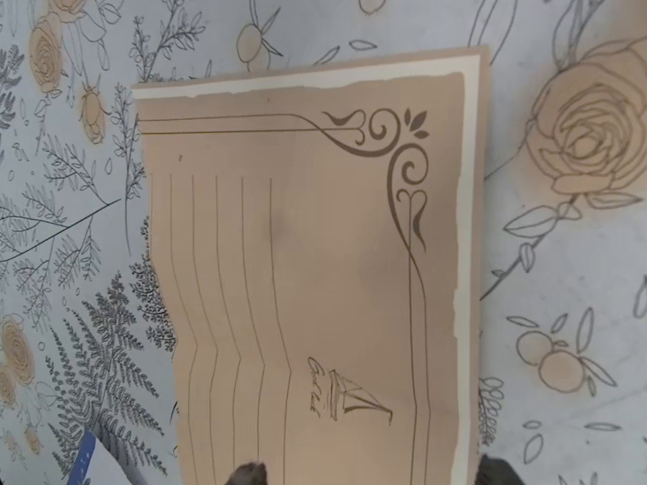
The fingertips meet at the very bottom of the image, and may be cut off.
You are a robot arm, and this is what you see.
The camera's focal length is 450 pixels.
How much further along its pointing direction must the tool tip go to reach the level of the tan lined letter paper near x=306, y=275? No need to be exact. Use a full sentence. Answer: Moving straight along its axis, the tool tip reaches the level of the tan lined letter paper near x=306, y=275 after 0.06 m.
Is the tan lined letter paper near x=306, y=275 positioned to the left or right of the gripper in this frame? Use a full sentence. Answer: Measured against the claw, the tan lined letter paper near x=306, y=275 lies left.
